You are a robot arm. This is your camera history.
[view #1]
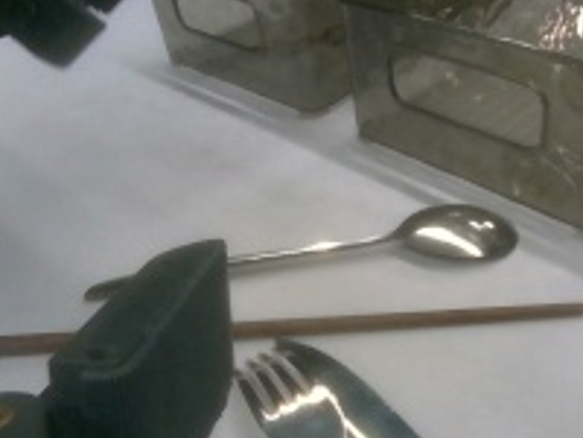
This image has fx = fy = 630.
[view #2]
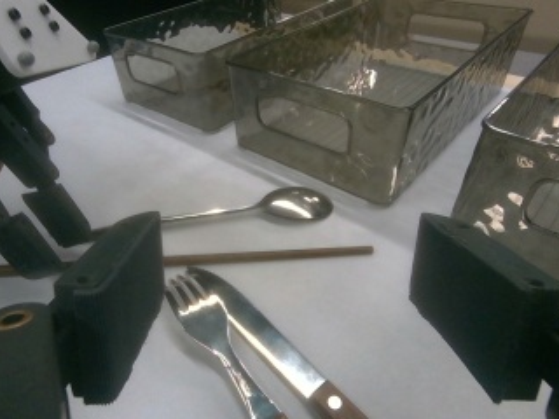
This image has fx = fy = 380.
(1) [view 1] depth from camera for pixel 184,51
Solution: 44.1 centimetres.
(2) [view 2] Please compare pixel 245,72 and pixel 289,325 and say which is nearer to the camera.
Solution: Pixel 289,325.
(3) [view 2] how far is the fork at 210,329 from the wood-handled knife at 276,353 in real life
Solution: 3.6 centimetres.
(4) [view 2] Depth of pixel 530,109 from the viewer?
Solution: 30.3 centimetres.
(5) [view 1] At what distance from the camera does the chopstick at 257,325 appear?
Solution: 25.0 centimetres.
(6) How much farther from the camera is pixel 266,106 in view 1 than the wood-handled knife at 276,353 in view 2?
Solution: 20.0 centimetres.
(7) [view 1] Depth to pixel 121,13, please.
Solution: 54.6 centimetres.
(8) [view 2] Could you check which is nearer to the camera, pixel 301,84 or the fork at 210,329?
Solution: The fork at 210,329.
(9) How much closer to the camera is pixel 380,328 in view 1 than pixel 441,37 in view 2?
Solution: 21.6 centimetres.
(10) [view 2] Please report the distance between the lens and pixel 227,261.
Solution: 24.1 centimetres.
